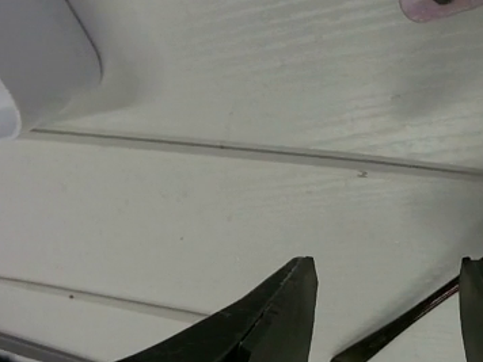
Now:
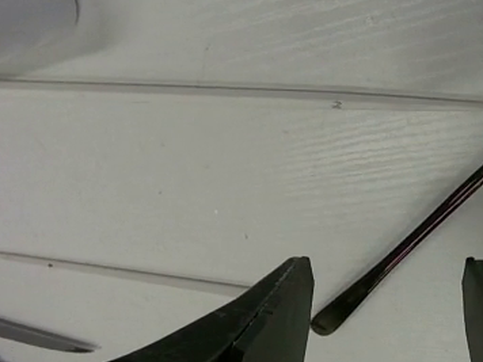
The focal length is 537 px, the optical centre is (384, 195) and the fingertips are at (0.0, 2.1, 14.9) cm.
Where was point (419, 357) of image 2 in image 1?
out of view
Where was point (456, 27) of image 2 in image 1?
out of view
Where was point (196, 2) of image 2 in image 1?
[221, 69]
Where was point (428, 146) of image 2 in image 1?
[452, 215]
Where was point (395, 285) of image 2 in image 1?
[416, 336]
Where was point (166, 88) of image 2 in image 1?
[189, 146]
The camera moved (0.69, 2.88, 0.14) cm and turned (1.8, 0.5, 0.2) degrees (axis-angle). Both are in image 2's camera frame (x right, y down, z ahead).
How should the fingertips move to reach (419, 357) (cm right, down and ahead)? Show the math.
Same point in image 1: out of view, so can't triangulate
Depth: about 24.4 cm
Right of the camera = (x - centre x) * depth / focal length = (419 - 384) * 24.4 / 537 = 1.6 cm
Down from the camera = (y - centre y) * depth / focal length = (357 - 195) * 24.4 / 537 = 7.4 cm
From the fingertips = (right, down, depth) - fingertips = (1.6, 7.4, 24.4) - (0.0, 2.1, 14.9) = (1.6, 5.3, 9.5) cm
Would closing now pinch that exact spot? no
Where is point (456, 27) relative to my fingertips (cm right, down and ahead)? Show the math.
Same point in image 1: out of view, so can't triangulate
Depth: about 15.5 cm
Right of the camera = (x - centre x) * depth / focal length = (456 - 384) * 15.5 / 537 = 2.1 cm
Down from the camera = (y - centre y) * depth / focal length = (27 - 195) * 15.5 / 537 = -4.8 cm
From the fingertips = (right, down, depth) - fingertips = (2.1, -4.8, 15.5) - (0.0, 2.1, 14.9) = (2.1, -6.9, 0.6) cm
Would closing now pinch that exact spot? no
